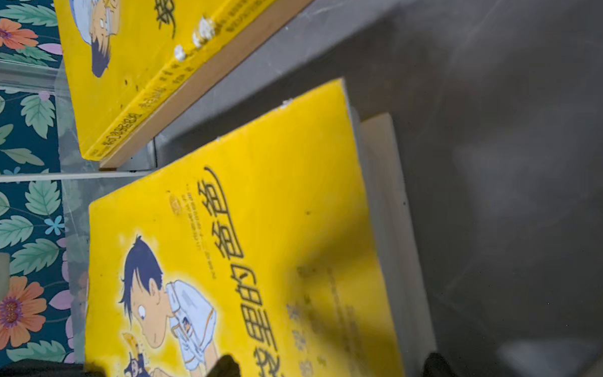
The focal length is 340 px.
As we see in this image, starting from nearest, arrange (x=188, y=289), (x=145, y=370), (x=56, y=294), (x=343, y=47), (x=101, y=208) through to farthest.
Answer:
(x=343, y=47) → (x=188, y=289) → (x=145, y=370) → (x=101, y=208) → (x=56, y=294)

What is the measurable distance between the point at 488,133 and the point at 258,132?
2.64 inches

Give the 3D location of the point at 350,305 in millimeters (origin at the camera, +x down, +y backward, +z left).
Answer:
(29, -91, -14)

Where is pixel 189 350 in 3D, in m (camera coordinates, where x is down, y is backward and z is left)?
(0.067, -0.156, 0.049)

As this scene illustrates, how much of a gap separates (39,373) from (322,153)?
231mm

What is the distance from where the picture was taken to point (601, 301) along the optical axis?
0.234 ft

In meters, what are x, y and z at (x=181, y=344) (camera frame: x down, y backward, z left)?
(0.065, -0.159, 0.053)

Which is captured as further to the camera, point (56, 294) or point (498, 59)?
point (56, 294)

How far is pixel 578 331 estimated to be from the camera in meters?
0.075

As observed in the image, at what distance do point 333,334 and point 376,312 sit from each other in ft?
0.055

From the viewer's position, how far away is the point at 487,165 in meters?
0.088

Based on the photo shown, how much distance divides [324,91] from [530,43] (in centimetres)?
5.2

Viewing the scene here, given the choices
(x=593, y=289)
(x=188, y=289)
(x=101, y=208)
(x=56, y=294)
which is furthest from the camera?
(x=56, y=294)

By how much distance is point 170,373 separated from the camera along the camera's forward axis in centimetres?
16.8

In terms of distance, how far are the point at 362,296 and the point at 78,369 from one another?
0.706 feet

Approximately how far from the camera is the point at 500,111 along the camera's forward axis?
8.4 cm

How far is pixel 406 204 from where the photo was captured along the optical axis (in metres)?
0.106

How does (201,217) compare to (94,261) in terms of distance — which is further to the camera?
(94,261)

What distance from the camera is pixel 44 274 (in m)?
0.640

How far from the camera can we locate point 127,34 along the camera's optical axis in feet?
0.489

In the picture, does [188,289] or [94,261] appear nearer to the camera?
[188,289]

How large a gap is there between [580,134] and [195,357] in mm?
156

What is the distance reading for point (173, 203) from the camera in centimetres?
15.5
